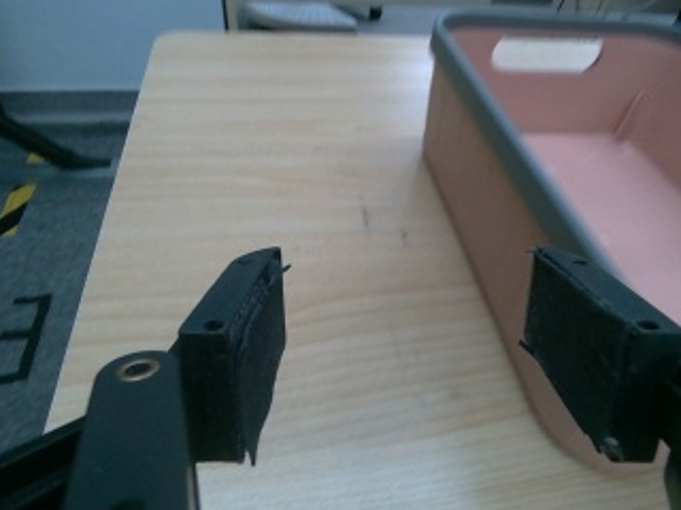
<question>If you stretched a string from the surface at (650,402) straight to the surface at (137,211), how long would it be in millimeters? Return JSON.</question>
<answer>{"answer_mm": 267}</answer>
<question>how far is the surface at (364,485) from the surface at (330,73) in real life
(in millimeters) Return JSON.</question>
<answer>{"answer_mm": 348}</answer>
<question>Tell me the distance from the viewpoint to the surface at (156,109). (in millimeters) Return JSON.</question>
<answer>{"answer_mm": 351}</answer>
